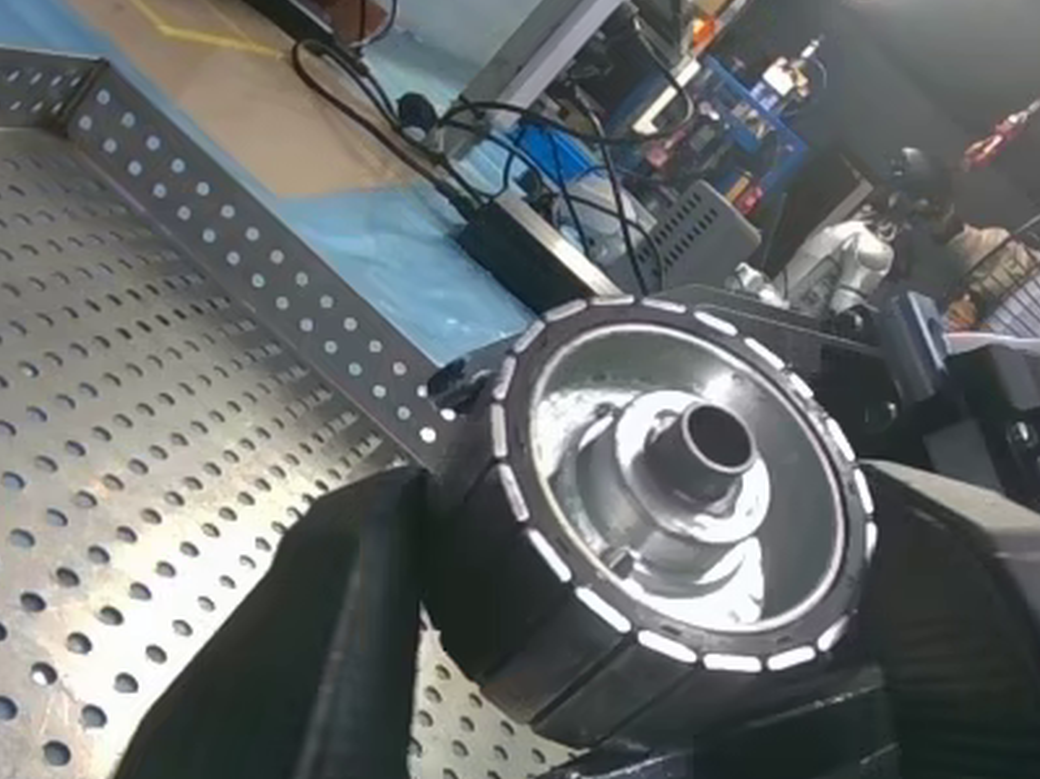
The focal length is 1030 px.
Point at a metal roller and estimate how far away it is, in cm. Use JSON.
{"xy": [658, 511], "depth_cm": 9.1}
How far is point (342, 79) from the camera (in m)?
0.99
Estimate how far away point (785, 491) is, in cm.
10.6
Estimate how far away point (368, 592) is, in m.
0.08
